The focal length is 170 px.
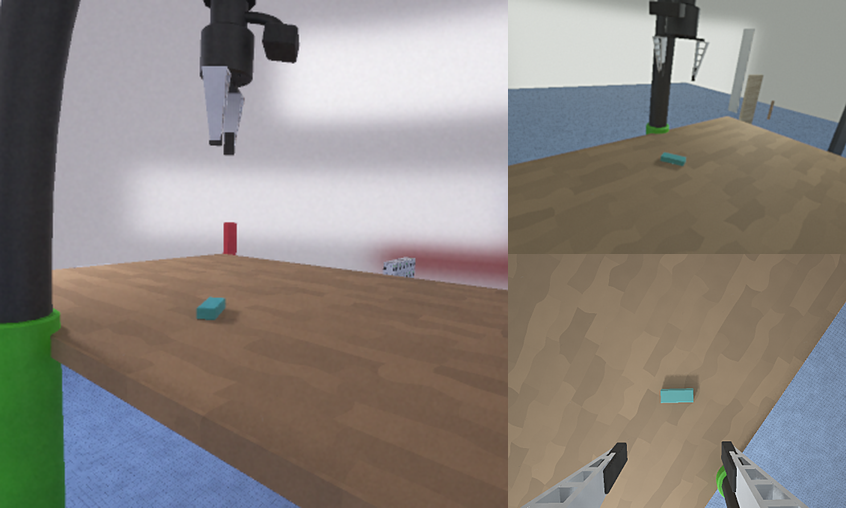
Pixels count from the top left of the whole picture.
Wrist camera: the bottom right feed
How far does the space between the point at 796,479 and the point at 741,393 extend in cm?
126.9

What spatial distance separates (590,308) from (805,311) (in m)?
0.435

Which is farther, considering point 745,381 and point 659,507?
point 659,507

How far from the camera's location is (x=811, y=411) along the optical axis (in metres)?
1.062

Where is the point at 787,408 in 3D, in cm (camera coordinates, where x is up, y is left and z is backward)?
(-18.0, -74.5, -106.7)

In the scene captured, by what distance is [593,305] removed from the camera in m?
0.345

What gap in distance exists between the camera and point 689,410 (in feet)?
1.212

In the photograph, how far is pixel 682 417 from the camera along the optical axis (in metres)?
0.373

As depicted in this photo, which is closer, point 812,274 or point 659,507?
point 812,274

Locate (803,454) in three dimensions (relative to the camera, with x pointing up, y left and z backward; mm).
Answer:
(-514, -890, -1115)

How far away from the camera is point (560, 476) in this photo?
0.413m

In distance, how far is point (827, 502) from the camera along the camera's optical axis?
3.823 feet

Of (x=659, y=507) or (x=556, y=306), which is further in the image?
(x=659, y=507)

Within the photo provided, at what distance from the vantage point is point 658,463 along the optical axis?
0.395m

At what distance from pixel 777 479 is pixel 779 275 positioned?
1.344m

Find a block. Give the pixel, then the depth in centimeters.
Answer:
(677, 395), 34.8 centimeters

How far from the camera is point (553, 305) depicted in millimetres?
349

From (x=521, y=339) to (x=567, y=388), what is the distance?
13.1 centimetres
